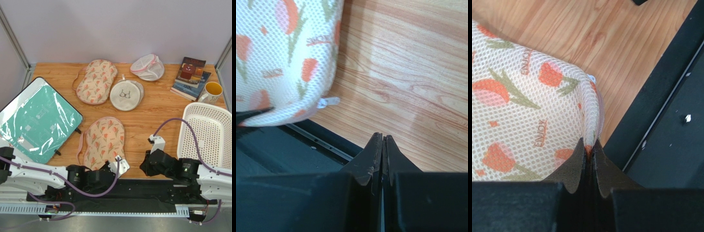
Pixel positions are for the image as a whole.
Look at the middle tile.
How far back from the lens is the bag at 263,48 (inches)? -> approximately 7.8 in
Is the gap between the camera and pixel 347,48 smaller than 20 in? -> yes
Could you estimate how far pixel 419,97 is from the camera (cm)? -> approximately 16.8 cm
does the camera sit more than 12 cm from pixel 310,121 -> yes
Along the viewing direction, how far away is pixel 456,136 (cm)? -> approximately 15.7 cm
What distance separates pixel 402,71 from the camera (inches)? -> approximately 6.8 in
